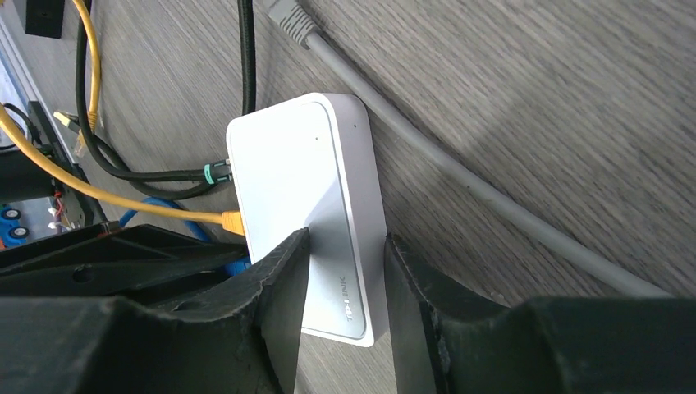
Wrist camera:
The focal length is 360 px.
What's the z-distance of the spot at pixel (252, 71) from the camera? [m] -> 0.174 metres, roughly.
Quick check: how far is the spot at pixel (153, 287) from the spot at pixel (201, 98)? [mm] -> Close to 116 millimetres.
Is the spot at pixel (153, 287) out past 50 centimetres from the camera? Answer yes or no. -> no
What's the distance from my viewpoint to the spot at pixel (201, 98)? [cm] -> 22.2 centimetres, roughly.
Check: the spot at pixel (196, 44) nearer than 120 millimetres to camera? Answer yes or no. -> no
